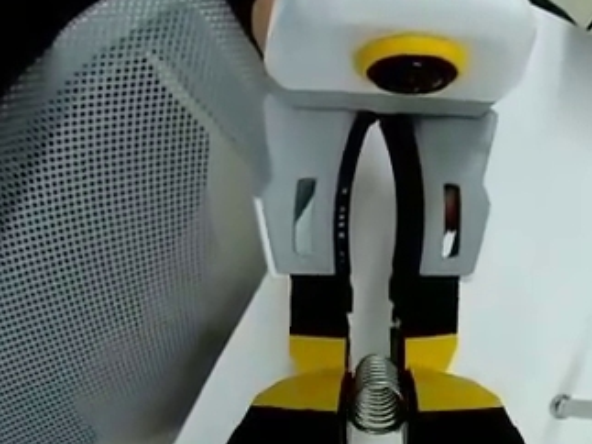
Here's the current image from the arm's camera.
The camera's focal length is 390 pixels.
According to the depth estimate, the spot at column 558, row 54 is 28.7 cm from the camera.
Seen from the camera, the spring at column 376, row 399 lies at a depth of 10.4 cm.
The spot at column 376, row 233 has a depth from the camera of 25.0 cm.
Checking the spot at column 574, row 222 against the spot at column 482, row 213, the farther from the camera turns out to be the spot at column 574, row 222.
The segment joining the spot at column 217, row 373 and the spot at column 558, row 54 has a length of 40.1 cm.
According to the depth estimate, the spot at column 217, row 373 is 23.2 cm from the camera.
